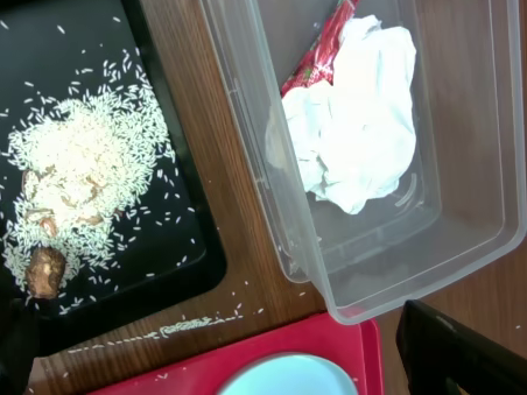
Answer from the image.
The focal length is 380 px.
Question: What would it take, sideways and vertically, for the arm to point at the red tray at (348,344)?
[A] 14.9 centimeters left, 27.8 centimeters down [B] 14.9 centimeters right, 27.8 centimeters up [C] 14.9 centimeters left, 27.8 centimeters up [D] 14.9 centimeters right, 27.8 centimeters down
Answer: [D] 14.9 centimeters right, 27.8 centimeters down

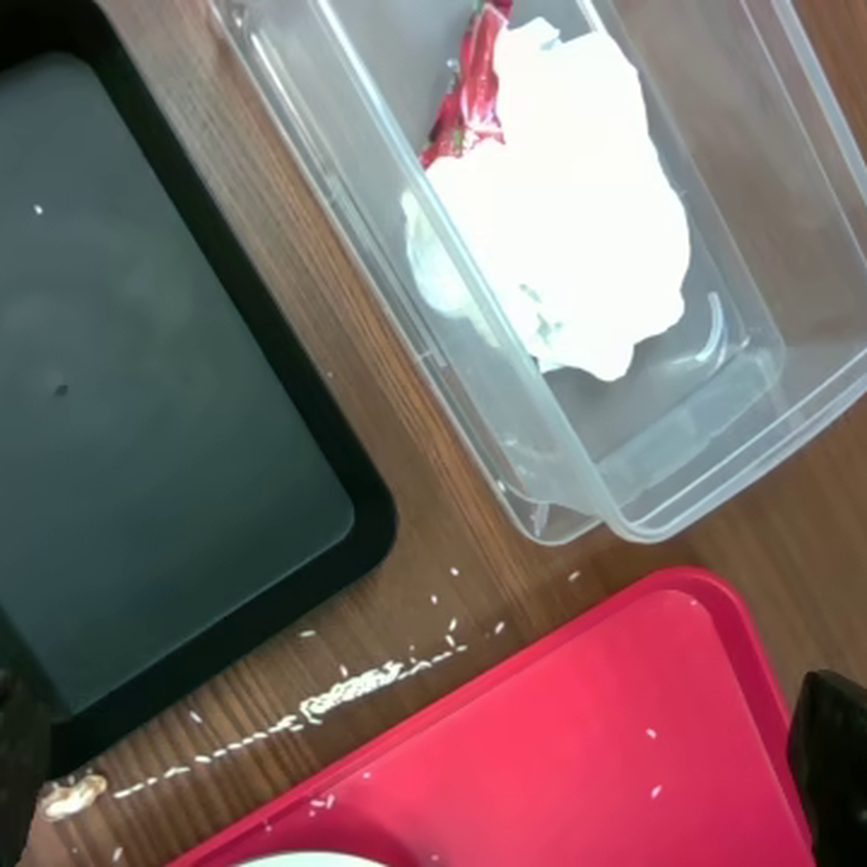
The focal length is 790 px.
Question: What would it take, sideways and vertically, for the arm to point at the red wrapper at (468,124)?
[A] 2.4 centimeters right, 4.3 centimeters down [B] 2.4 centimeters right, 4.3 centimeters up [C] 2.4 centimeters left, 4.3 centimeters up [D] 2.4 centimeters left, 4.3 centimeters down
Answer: [B] 2.4 centimeters right, 4.3 centimeters up

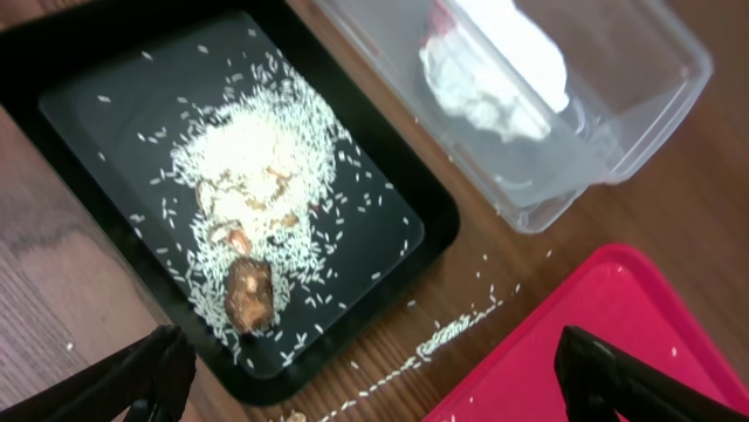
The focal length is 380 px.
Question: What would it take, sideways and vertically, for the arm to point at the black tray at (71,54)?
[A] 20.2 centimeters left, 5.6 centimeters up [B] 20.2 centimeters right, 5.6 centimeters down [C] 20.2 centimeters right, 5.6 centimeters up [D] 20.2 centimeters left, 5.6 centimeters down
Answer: [A] 20.2 centimeters left, 5.6 centimeters up

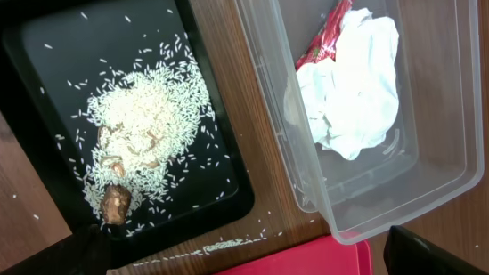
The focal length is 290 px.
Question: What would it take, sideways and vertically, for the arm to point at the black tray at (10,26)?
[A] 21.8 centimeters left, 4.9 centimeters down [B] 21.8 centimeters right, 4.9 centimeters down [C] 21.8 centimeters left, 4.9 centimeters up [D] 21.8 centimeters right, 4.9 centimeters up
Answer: [C] 21.8 centimeters left, 4.9 centimeters up

